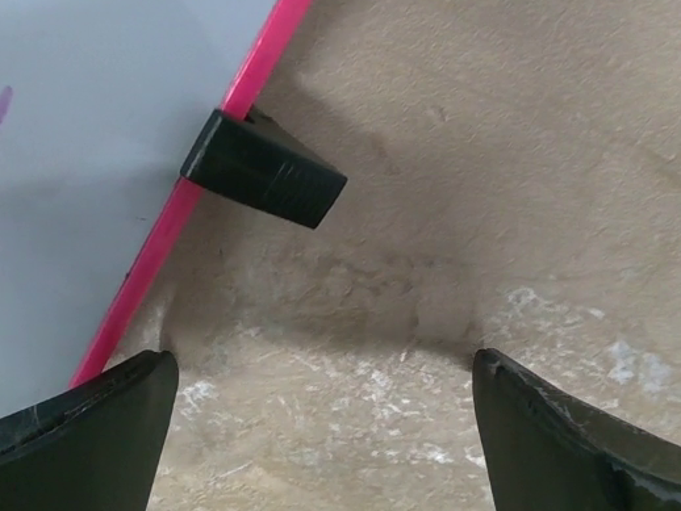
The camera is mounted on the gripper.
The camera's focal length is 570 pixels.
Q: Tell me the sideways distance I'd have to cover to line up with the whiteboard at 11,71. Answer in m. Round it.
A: Around 0.07m to the left.
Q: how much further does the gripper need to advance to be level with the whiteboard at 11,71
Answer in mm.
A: Approx. 36mm.
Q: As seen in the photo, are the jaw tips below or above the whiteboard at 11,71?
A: In the photo, the jaw tips are below the whiteboard at 11,71.
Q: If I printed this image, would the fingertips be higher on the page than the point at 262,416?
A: Yes.
